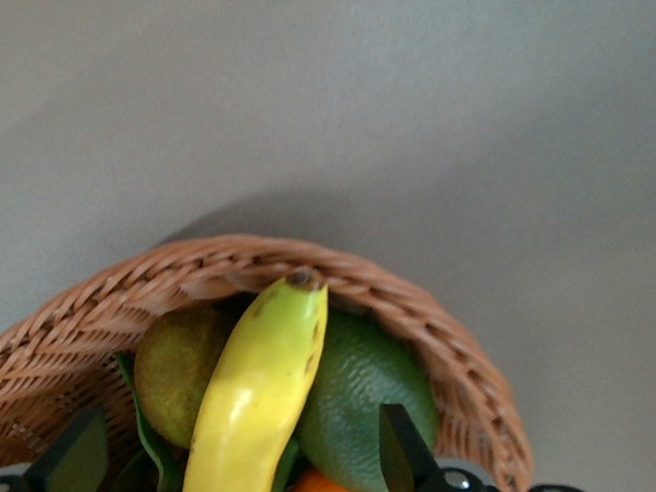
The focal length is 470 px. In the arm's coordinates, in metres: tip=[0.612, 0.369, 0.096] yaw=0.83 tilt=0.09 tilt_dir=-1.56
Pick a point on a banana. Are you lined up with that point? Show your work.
Banana: at (253, 414)
Spot straight below the gripper: (245, 401)
Offset right in the image ≈ 0.003 m
Offset up in the image ≈ -0.004 m
Image right, in the arm's axes = (cos(yaw), sin(yaw)) = (cos(0.83), sin(0.83)) = (0.675, 0.738)
Image up, in the arm's axes = (-sin(yaw), cos(yaw)) = (-0.738, 0.675)
Move = offset right × image right + offset up × image up = 0.003 × (0.675, 0.738) + (-0.004) × (-0.738, 0.675) = (0.005, 0.000) m
New position = tip + move = (0.612, 0.369) + (0.005, 0.000) = (0.617, 0.369) m
Length of the move = √(0.005² + 0.000²) = 0.005 m
Lined up (within 0.02 m)? 0.005 < 0.02, so yes
